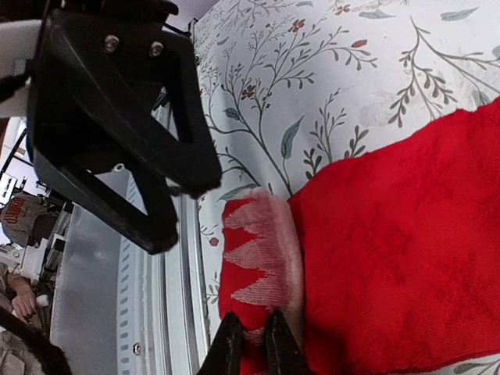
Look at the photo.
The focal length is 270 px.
Prompt: Work out how far the gripper fingertips are from the red knit @ (398, 223). Measure in centimetres. Number only.
Response: 6.4

